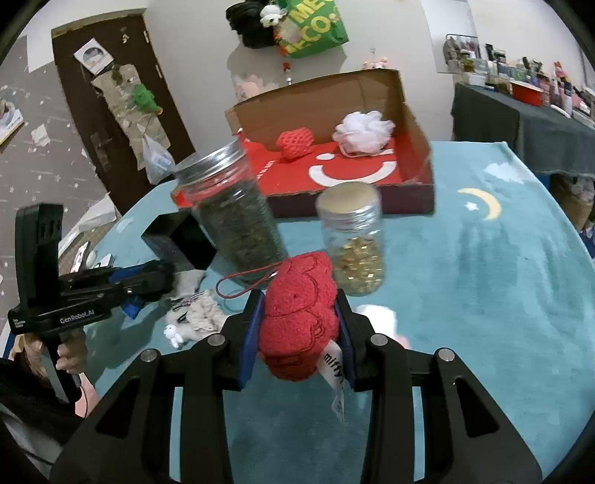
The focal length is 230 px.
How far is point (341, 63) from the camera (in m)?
0.93
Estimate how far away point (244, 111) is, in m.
0.44
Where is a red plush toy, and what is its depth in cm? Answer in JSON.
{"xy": [296, 143], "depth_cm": 38.5}
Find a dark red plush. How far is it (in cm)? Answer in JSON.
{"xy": [300, 321], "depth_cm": 9.1}
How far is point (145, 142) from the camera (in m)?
1.10
